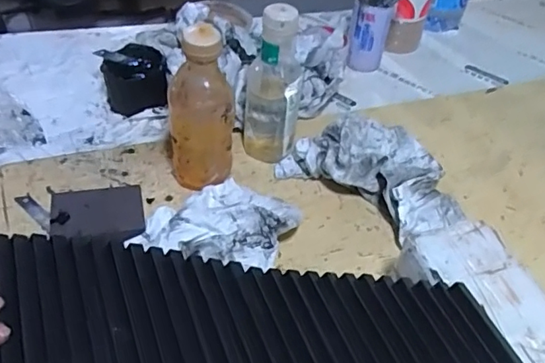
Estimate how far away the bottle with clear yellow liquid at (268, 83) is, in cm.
64.9
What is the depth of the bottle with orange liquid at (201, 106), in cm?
58.9
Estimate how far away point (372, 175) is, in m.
0.63
